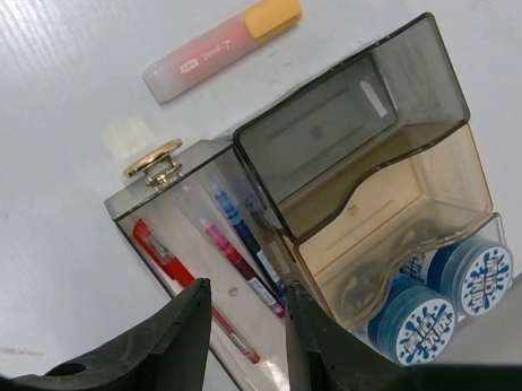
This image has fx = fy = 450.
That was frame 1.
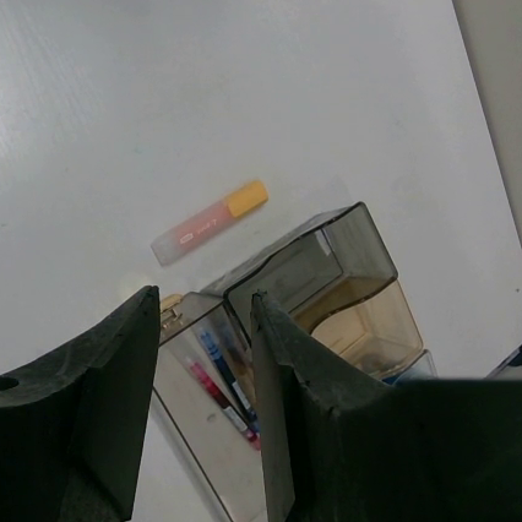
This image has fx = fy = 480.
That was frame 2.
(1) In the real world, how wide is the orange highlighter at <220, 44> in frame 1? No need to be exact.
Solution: 25 mm.
